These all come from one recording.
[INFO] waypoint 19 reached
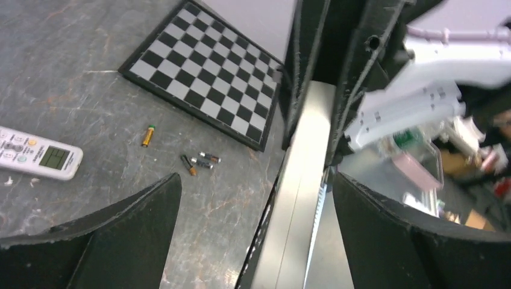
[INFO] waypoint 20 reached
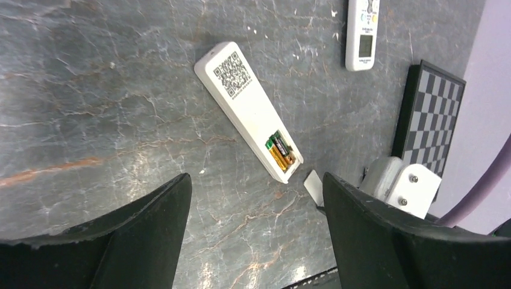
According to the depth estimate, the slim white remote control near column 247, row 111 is 21.8 cm from the camera.
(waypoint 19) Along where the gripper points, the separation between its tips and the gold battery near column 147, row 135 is 22.0 cm.
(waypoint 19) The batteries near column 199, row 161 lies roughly 34.9 cm from the fingertips.
